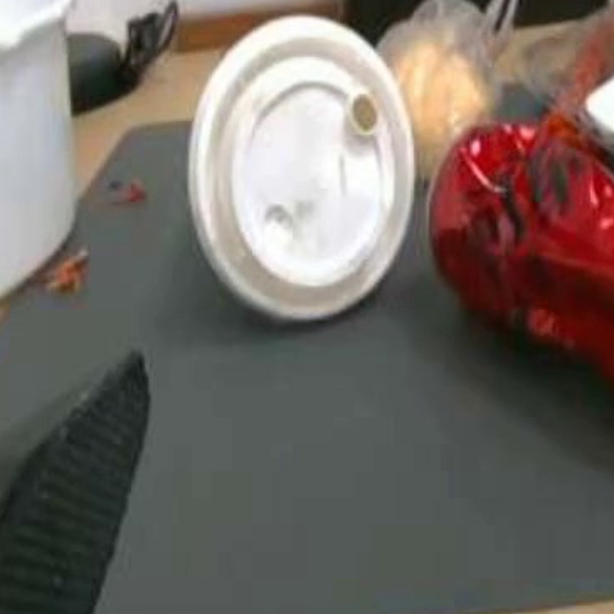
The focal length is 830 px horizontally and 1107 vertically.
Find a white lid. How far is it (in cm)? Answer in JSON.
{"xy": [298, 137], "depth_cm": 31.4}
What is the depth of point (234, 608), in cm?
22.3
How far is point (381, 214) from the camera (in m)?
0.325
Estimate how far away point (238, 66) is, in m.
0.307
